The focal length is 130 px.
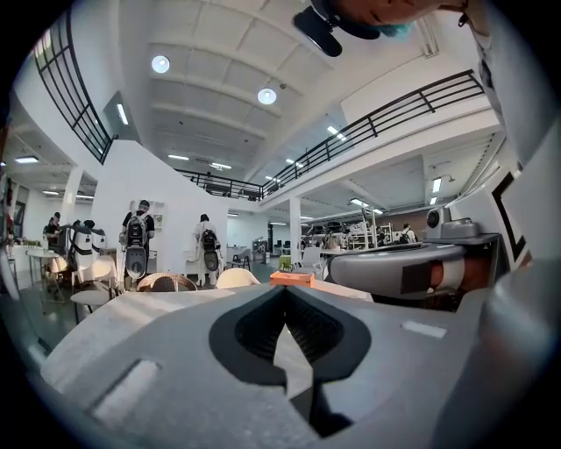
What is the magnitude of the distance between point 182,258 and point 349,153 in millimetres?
4622

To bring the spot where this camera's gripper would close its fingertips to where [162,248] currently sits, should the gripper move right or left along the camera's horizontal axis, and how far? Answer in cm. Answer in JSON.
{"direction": "left", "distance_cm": 291.4}

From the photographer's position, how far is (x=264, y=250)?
6664 millimetres

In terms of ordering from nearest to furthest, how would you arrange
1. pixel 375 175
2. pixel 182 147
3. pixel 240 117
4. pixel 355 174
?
pixel 355 174, pixel 375 175, pixel 240 117, pixel 182 147

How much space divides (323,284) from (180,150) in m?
8.86

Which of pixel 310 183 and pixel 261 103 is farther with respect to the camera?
pixel 261 103

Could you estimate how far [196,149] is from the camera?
5983mm

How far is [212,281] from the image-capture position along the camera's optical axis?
2.66 metres

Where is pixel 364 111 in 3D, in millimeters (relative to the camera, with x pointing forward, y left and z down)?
(2404, -1971, -2657)

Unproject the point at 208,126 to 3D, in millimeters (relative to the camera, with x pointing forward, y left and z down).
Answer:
(4801, 3411, -4241)

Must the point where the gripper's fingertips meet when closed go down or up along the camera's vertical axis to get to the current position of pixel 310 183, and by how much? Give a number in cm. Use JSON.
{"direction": "up", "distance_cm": 103.9}

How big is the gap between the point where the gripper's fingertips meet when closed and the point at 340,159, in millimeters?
3179

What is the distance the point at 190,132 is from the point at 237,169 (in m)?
3.73

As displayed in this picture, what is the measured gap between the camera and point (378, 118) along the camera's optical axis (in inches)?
82.17

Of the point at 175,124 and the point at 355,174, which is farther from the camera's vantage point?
the point at 175,124

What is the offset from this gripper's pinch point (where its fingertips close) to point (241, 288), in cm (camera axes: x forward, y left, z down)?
(60.7, 25.8, 35.6)

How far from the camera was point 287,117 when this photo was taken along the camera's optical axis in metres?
4.64

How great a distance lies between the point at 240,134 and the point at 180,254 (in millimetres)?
5739

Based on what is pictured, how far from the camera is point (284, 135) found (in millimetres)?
4853

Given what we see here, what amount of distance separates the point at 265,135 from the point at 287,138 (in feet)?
5.44

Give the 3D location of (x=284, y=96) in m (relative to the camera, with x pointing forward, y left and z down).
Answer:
(3.892, -0.032, -4.606)

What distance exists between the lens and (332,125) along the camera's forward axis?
16.403 feet

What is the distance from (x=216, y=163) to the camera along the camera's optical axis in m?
7.10

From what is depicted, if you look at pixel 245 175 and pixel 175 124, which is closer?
pixel 175 124

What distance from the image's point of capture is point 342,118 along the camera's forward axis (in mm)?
4586

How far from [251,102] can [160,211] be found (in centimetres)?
490.9

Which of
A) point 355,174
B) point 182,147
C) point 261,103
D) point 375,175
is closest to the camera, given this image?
point 355,174
